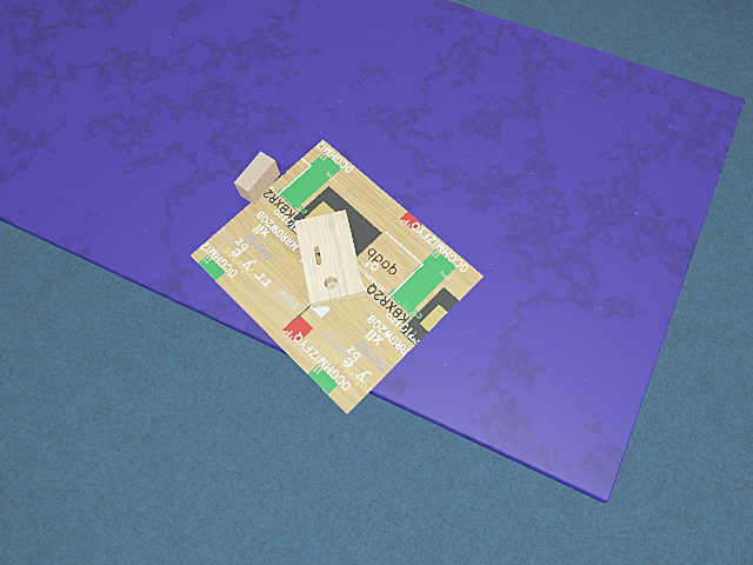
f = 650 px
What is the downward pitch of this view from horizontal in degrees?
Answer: 69
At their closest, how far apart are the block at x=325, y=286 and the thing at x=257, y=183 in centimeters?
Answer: 8.3
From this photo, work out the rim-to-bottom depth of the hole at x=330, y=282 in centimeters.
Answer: 2.2
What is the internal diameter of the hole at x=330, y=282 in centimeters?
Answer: 2.0
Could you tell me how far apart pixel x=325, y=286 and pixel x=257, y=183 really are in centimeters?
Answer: 20.2
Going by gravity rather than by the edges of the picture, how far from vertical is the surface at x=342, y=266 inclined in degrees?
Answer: 90
